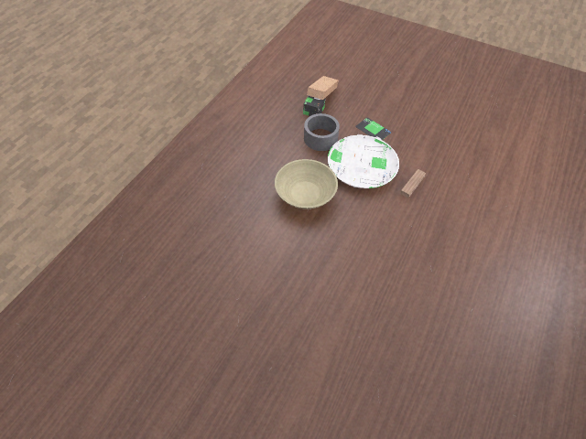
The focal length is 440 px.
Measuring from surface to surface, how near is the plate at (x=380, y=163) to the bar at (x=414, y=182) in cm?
3
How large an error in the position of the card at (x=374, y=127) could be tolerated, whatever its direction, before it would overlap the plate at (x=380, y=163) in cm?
2
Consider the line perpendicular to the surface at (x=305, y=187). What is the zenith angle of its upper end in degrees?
0
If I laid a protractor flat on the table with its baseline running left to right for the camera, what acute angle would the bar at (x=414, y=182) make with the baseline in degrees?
53
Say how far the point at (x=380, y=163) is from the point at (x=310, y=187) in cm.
20
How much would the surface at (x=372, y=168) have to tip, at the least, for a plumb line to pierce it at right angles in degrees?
0
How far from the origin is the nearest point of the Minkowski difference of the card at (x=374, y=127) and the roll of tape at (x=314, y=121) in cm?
6
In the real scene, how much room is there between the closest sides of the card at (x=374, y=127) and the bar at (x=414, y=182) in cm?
14
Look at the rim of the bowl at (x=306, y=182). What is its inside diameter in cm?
14
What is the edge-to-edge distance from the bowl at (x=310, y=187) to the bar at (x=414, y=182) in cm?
16
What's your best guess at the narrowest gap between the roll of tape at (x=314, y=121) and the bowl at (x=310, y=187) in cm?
7
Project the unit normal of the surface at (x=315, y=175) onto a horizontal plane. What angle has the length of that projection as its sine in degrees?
40
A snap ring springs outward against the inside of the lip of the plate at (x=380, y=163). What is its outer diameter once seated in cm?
18
